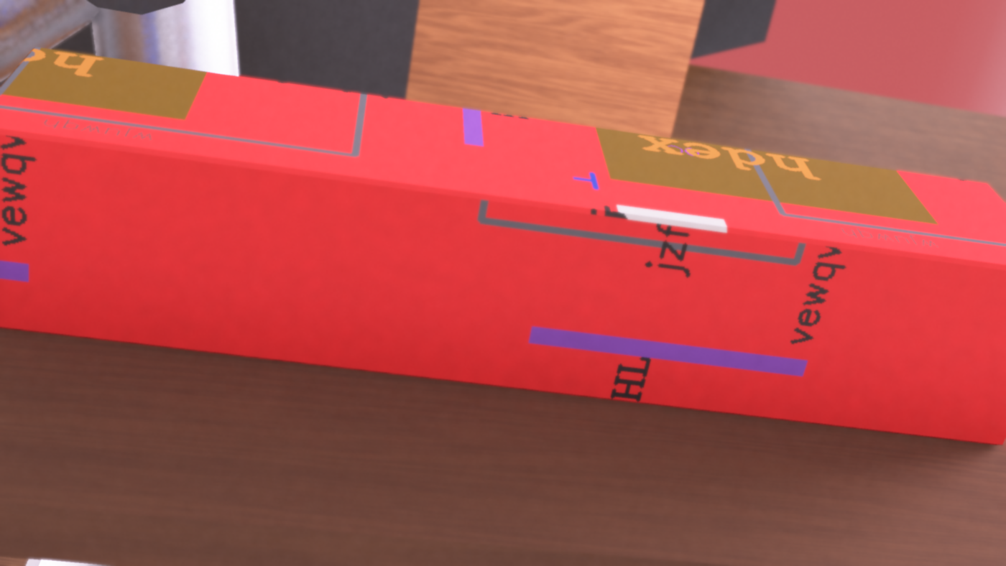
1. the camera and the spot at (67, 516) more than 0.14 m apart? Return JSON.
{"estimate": true}
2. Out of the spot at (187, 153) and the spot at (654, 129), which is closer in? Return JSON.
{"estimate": "spot at (187, 153)"}
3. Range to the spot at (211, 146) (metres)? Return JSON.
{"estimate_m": 0.233}
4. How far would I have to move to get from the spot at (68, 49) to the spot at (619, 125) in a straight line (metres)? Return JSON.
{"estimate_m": 1.635}
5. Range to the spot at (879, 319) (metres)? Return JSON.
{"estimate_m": 0.251}
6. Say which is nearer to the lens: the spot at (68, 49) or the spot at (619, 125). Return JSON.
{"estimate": "spot at (619, 125)"}
